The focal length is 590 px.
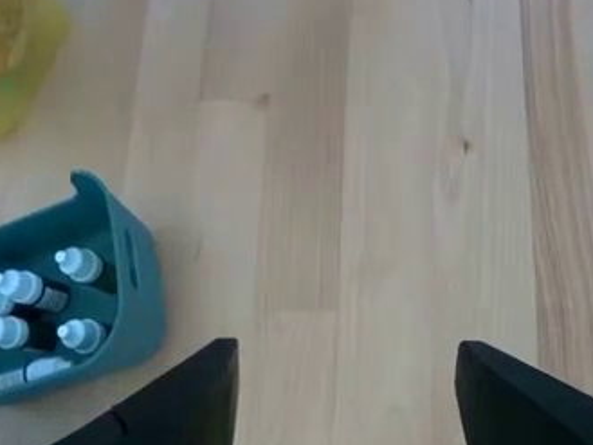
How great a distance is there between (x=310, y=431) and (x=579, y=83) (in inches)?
8.62

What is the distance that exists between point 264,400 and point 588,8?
0.864 ft

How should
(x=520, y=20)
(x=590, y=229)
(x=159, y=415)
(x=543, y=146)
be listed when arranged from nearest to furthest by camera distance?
(x=159, y=415) < (x=590, y=229) < (x=543, y=146) < (x=520, y=20)

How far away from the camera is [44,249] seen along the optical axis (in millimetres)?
351

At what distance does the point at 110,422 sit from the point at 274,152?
0.910 feet

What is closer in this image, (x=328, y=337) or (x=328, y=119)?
(x=328, y=337)

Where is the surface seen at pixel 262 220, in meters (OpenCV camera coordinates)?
(-0.019, 0.000, 0.327)

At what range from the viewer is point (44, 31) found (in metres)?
0.396

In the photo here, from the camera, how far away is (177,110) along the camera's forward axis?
0.370m

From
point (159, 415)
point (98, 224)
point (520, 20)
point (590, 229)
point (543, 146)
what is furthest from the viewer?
point (98, 224)

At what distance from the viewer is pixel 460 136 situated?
0.308 meters

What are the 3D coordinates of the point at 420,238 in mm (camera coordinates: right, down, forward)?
(62, 9, 295)

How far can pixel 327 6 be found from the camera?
1.185 ft

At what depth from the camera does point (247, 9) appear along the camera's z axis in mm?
379

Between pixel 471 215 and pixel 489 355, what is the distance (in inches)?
8.06

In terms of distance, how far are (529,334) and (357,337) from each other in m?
0.080

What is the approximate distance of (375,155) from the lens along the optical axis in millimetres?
318

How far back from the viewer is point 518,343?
265 millimetres

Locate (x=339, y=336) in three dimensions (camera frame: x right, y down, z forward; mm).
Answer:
(22, 58, 291)

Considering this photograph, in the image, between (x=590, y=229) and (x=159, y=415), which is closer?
(x=159, y=415)

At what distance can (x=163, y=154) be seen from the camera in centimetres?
36.3

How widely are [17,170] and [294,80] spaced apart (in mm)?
201

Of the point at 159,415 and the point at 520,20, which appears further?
the point at 520,20
